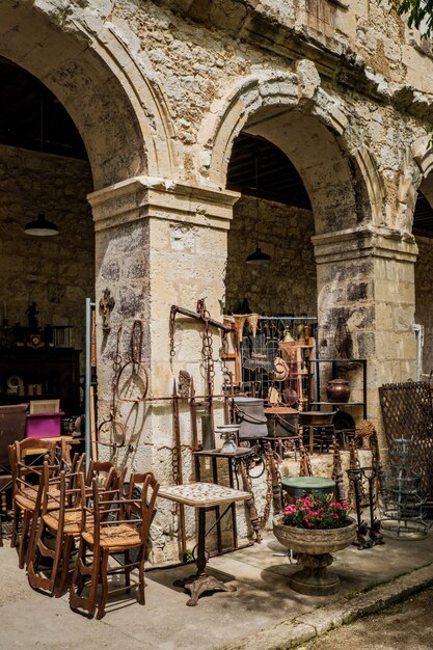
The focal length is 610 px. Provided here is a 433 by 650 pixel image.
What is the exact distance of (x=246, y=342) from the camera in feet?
26.5

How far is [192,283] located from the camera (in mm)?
4844

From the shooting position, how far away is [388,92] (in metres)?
6.85

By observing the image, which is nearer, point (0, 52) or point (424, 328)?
point (0, 52)

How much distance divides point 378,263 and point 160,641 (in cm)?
466

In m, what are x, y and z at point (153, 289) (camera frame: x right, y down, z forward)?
(-0.48, -0.27, 4.59)

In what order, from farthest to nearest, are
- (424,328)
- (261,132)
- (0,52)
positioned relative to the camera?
(424,328)
(261,132)
(0,52)

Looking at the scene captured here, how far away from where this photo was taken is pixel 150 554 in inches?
177

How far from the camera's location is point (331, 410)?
22.4 ft

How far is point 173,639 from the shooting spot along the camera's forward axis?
3244 millimetres

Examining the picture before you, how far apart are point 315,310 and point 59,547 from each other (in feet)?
30.2

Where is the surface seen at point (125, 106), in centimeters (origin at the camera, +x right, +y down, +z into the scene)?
(-70, -167, 466)

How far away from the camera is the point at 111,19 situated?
4.52 meters

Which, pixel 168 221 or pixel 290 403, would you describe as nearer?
pixel 168 221

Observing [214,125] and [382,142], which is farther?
[382,142]

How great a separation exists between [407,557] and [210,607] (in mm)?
1863

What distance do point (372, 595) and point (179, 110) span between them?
149 inches

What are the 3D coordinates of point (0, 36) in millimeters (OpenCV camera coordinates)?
(-1580, -2108, 4477)

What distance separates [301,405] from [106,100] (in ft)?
14.2

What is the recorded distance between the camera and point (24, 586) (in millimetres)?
3859

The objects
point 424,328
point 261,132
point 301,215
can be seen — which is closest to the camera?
point 261,132

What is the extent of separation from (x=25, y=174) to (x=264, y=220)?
4.63m

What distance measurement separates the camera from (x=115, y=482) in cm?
397
